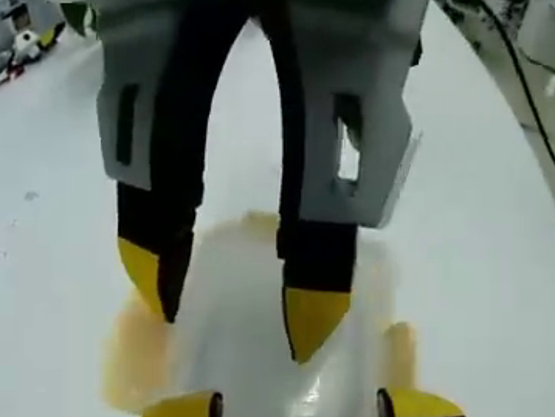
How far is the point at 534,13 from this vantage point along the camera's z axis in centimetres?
218.2

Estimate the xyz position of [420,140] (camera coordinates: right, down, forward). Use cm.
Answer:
(15.8, -7.9, 33.8)

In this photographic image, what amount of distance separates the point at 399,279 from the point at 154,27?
0.752ft

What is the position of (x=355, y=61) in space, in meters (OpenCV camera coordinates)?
(0.017, -0.033, 0.067)

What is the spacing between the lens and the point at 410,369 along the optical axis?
0.192m

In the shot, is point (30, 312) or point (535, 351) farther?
point (30, 312)

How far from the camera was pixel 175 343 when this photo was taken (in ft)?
0.693

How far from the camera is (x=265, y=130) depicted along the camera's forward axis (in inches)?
13.68

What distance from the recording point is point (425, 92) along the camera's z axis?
404 millimetres

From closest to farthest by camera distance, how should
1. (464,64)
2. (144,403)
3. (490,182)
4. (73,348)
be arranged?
(144,403), (73,348), (490,182), (464,64)

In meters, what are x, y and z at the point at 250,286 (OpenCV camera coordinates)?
(-0.020, 0.057, 0.238)

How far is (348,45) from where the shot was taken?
66mm

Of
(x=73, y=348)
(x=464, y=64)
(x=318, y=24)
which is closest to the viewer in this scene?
(x=318, y=24)

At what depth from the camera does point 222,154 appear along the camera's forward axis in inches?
12.87

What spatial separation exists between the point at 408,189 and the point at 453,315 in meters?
0.126

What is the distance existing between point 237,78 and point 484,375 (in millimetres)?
435

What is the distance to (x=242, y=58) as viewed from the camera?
1.517 feet

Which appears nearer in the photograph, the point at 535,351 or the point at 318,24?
the point at 318,24

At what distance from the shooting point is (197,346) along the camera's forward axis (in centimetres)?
21.0

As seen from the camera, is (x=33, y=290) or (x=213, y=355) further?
(x=33, y=290)

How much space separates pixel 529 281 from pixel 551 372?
87mm

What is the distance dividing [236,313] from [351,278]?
153mm

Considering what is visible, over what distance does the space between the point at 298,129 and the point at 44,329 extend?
0.890 feet
